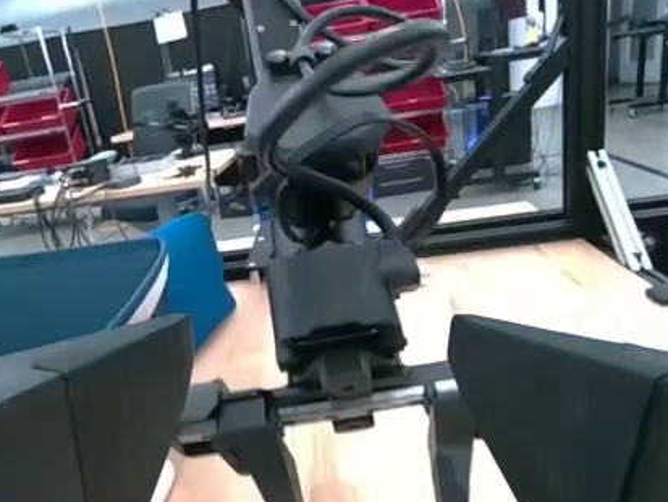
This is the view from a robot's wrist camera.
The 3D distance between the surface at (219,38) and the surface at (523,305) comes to 182in.
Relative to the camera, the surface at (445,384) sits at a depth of 9in.
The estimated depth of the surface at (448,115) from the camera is 153in.
